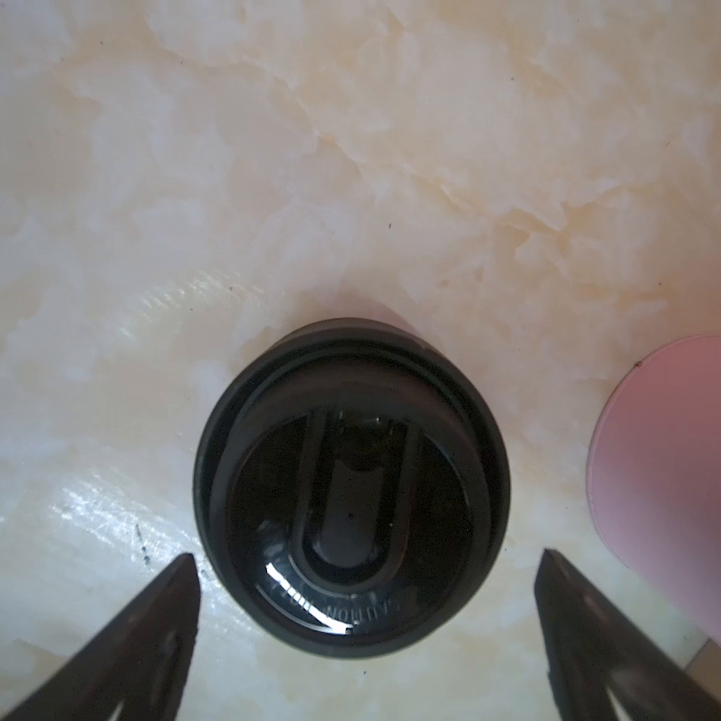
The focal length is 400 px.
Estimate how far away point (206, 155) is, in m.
0.136
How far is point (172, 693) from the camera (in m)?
0.087
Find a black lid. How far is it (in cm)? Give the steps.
Location: (350, 489)
Opposite edges: (250, 365), (452, 614)
Span in the image = √((452 − 250)² + (614 − 365)²) = 321 px
Physical span ≈ 8.4 cm
Distance from the camera = focal length × physical span / span in the image = 400 × 8.4 / 321 = 10.5 cm
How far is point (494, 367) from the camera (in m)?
0.160
